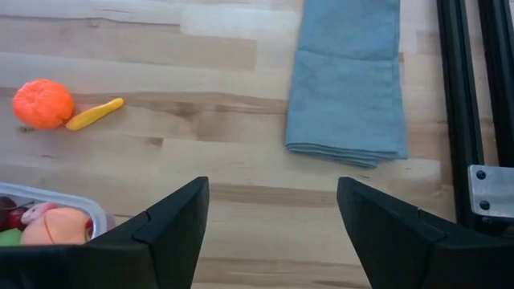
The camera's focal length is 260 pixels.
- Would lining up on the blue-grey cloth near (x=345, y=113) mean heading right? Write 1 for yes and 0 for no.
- 1
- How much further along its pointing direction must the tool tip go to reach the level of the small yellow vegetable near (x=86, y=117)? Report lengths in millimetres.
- ~182 mm
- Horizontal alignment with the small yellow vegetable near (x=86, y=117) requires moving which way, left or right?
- Left
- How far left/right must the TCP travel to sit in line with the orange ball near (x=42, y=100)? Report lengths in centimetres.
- Left: 22.7 cm
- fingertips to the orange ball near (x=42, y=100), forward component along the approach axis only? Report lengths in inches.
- ~6.4 in
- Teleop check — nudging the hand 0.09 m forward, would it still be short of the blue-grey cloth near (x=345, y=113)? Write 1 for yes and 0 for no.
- 1
